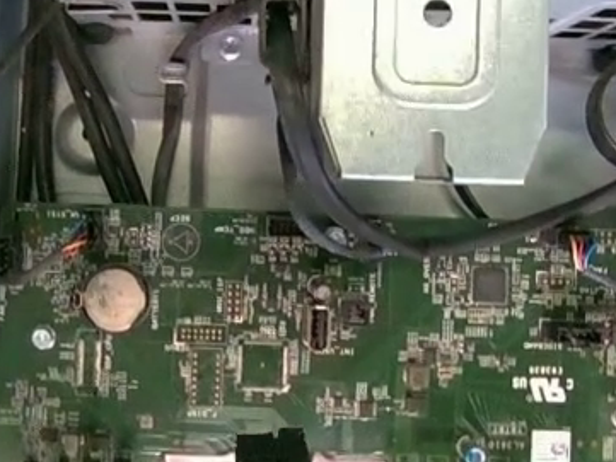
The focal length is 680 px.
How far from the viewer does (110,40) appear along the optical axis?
229 millimetres

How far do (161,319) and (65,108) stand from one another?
0.082 meters

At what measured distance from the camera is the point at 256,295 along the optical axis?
0.736 ft

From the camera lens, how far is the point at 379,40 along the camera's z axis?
0.466 ft

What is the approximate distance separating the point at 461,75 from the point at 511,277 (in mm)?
107

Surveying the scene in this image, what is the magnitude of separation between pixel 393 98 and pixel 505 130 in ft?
0.081

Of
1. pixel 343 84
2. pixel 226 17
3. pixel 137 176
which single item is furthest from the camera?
pixel 137 176

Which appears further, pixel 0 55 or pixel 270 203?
pixel 270 203

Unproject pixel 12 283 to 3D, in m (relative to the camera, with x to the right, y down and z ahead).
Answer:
(-0.090, 0.016, 0.199)

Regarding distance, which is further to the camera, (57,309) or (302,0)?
(57,309)

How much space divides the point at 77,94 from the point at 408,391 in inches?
5.85

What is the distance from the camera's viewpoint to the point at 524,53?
0.146 meters

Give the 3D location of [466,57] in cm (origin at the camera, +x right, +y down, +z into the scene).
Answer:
(3.3, -3.7, 14.4)

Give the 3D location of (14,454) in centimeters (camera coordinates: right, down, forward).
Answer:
(-9.6, 7.3, 21.7)

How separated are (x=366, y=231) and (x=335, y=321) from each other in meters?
0.054

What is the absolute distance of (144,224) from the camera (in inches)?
8.63

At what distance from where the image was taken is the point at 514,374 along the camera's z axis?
0.771 feet

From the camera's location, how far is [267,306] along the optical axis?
0.737 ft

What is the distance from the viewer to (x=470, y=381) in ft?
0.766

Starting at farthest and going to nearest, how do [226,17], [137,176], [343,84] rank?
1. [137,176]
2. [226,17]
3. [343,84]

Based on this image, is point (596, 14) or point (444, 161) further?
point (596, 14)

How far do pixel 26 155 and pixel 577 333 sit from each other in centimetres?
19.4

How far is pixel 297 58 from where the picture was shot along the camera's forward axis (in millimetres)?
157
